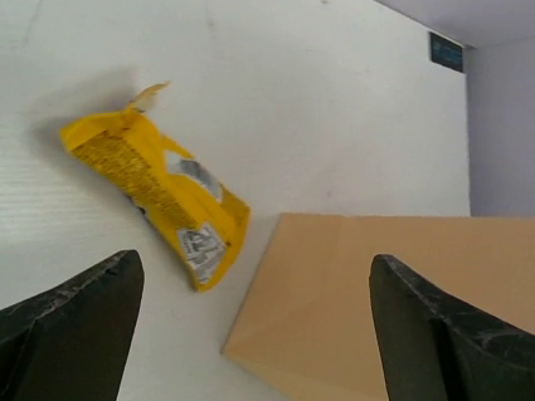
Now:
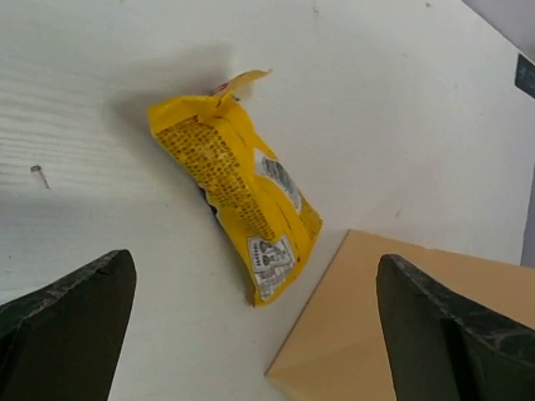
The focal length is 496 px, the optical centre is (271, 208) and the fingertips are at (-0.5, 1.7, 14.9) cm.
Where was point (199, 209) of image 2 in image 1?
[128, 211]
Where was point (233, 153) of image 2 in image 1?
[143, 158]
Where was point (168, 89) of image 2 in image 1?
[81, 112]
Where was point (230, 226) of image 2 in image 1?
[160, 223]
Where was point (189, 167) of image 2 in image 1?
[106, 175]
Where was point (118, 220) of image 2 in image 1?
[56, 230]
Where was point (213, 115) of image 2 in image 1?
[121, 127]
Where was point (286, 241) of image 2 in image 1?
[209, 228]
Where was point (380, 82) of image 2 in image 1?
[288, 77]
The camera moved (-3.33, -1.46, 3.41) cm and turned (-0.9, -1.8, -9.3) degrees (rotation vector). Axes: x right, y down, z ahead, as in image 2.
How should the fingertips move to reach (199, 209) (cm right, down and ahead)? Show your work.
Same point in image 1: (128, 211)
Lens distortion: small
With the camera's turn undone = (128, 211) rotated by (0.9, 1.8, 9.3) degrees = (147, 182)
Parallax in x = 147 − 199 = -52 px
Pixels from centre = 147 − 271 = -124 px
Depth = (focal length × move right − pixels from centre × move ahead) ÷ parallax = (496 × (-3.33) − (-124) × 3.41) ÷ (-52) = (-1651.68 − (-422.84)) ÷ (-52) = -1228.84 ÷ (-52) = 23.6 cm
Right of the camera = (x − centre x) × depth ÷ focal length = (199 − 271) × 23.6 ÷ 496 = -3.4 cm
Down from the camera = (y − centre y) × depth ÷ focal length = (209 − 208) × 23.6 ÷ 496 = 0.0 cm
Offset = (right, down, depth) − fingertips = (-3.4, 0.0, 23.6) − (-0.5, 1.7, 14.9) = (-2.9, -1.7, 8.7) cm
Would closing now pinch that exact spot? no
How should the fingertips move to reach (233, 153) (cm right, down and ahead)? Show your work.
Same point in image 1: (143, 158)
Lens distortion: small
With the camera's turn undone = (143, 158) rotated by (0.9, 1.8, 9.3) degrees = (169, 132)
Parallax in x = 169 − 233 = -64 px
Pixels from centre = 169 − 271 = -102 px
Depth = (focal length × move right − pixels from centre × move ahead) ÷ parallax = (496 × (-3.33) − (-102) × 3.41) ÷ (-64) = (-1651.68 − (-347.82)) ÷ (-64) = -1303.86 ÷ (-64) = 20.4 cm
Right of the camera = (x − centre x) × depth ÷ focal length = (233 − 271) × 20.4 ÷ 496 = -1.6 cm
Down from the camera = (y − centre y) × depth ÷ focal length = (153 − 208) × 20.4 ÷ 496 = -2.3 cm
Offset = (right, down, depth) − fingertips = (-1.6, -2.3, 20.4) − (-0.5, 1.7, 14.9) = (-1.1, -4.0, 5.5) cm
Would closing now pinch that exact spot? no
